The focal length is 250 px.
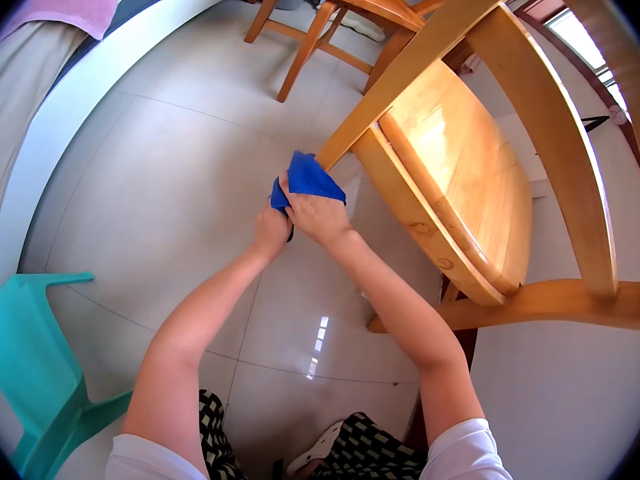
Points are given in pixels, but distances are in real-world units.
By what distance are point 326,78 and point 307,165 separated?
0.704 meters

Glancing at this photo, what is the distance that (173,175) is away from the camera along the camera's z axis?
21.29 inches

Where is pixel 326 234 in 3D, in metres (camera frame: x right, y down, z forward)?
(0.010, -0.007, 0.357)

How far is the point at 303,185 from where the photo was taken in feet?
1.102

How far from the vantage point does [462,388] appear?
222 mm

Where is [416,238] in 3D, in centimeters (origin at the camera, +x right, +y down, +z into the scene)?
(12.9, -0.2, 31.5)

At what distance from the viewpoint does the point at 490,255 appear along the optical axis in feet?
0.938

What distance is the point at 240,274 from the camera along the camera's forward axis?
0.358 m

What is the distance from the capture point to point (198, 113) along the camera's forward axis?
0.600 meters

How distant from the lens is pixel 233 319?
21.12 inches

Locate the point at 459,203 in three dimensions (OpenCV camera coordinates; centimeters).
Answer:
(17.9, -4.6, 27.8)

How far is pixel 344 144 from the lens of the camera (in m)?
0.284

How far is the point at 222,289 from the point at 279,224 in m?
0.156

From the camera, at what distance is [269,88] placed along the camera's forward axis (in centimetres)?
72.7
